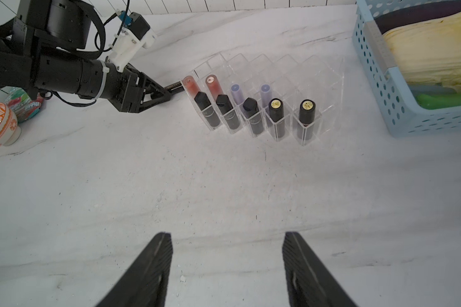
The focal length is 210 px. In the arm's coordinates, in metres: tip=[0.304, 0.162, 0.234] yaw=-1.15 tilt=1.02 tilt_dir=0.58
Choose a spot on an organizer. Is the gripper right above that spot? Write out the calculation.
Organizer: at (288, 87)
Going straight down, the gripper lands at: (267, 252)
Gap right in the picture: about 0.061 m
Gap up in the picture: about 0.244 m
Picture right, in the arm's axes = (cos(yaw), sin(yaw)) = (cos(-1.15), sin(-1.15)) = (0.408, -0.913)
Picture up, in the arm's axes = (-sin(yaw), cos(yaw)) = (0.913, 0.408)
Move = gap right * picture right + gap up * picture up = 0.061 * (0.408, -0.913) + 0.244 * (0.913, 0.408) = (0.248, 0.044) m
Target = tip + move = (0.304, 0.162) + (0.248, 0.044) = (0.552, 0.206) m
Length of the move = sqrt(0.248^2 + 0.044^2) = 0.252 m
Lined up (within 0.02 m)? 0.252 >= 0.02, so no
